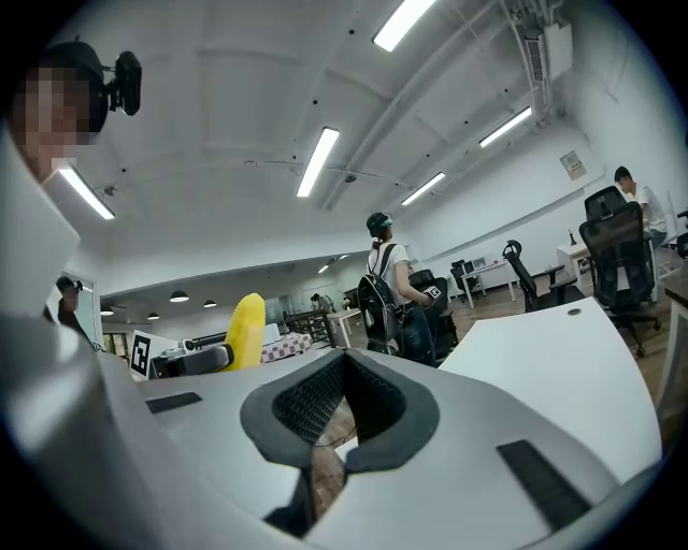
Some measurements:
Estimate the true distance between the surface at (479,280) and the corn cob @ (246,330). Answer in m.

Close to 4.79 metres.

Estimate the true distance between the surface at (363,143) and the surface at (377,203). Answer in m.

Close to 2.36 metres.

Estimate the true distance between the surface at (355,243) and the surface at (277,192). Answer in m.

Close to 2.35 metres.

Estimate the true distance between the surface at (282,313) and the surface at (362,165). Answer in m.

Close to 4.84 metres.

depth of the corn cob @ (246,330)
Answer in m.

0.18 metres.

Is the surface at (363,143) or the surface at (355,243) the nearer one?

The surface at (363,143) is nearer.

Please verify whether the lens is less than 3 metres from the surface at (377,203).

no

